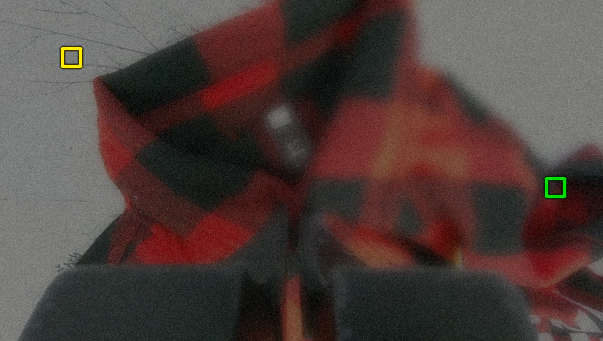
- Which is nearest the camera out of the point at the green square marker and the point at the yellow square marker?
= point at the yellow square marker
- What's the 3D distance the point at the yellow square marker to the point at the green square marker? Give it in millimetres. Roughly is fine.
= 290
